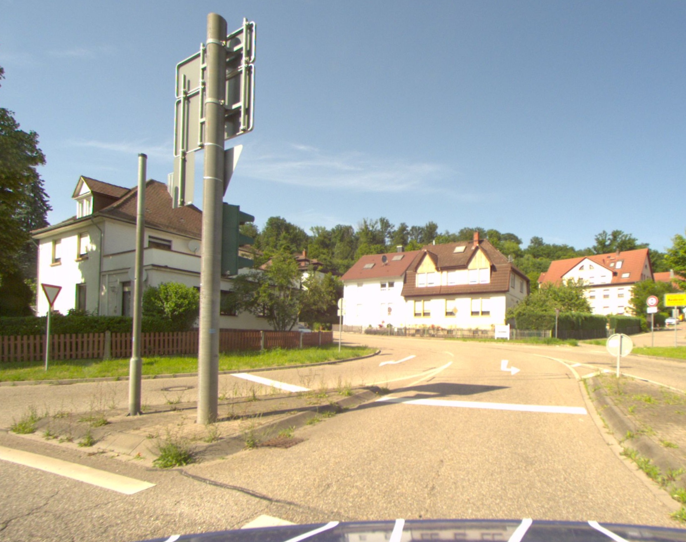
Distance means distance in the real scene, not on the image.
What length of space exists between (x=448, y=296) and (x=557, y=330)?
11587mm

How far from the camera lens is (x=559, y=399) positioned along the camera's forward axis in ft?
25.3

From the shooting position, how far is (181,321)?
16.7m

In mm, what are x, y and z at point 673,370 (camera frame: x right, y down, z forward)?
(12611, 3663, 12171)

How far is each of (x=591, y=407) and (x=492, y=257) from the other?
33972 mm

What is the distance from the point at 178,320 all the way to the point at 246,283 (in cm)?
630

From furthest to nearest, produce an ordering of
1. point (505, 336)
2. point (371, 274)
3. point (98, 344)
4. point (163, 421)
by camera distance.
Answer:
point (371, 274)
point (505, 336)
point (98, 344)
point (163, 421)

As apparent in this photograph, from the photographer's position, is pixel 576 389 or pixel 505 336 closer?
pixel 576 389

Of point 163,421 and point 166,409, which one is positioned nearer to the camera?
point 163,421

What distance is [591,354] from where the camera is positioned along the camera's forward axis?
1846cm

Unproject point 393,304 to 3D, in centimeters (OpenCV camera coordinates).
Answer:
(613, 390, 4342)

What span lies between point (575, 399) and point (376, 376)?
6.48 m

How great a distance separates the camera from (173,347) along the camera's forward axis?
16.6 m

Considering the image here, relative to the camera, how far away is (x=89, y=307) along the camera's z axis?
2396cm

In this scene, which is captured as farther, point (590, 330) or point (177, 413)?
point (590, 330)

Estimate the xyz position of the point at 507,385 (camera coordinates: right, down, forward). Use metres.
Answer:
(4.85, 3.30, 10.05)

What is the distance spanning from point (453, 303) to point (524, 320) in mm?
8369

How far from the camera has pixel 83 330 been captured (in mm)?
15151

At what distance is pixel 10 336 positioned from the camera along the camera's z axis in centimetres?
1476

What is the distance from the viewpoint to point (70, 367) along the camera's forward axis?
14.2 meters

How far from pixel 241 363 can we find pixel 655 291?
6051 cm

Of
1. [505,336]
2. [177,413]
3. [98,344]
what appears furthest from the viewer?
[505,336]

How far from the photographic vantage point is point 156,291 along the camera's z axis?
1751 centimetres
